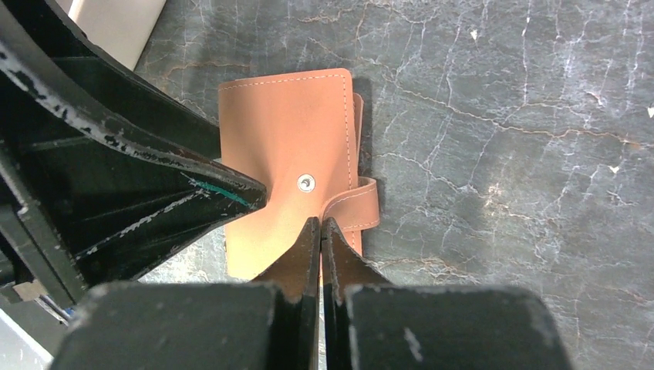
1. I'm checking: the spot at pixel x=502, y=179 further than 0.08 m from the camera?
Yes
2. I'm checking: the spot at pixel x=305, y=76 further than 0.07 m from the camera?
Yes
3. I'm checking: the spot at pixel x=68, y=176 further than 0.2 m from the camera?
No
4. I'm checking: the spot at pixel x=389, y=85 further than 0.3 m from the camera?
No
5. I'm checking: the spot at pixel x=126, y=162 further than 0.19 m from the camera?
No
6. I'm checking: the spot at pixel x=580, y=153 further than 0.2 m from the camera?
No
